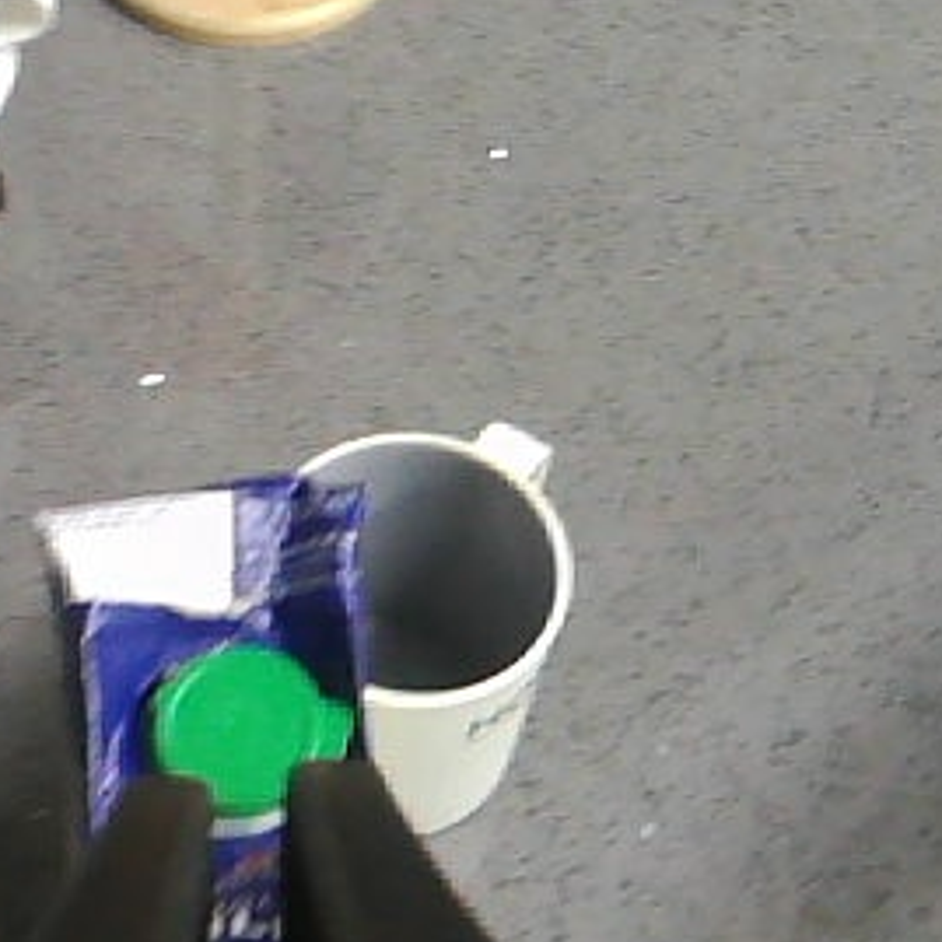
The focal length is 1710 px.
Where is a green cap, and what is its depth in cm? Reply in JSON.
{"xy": [239, 716], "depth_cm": 31.4}
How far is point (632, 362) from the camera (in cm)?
59.2
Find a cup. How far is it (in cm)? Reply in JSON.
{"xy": [456, 551], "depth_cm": 49.3}
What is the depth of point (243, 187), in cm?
64.6
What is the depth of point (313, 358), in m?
0.602
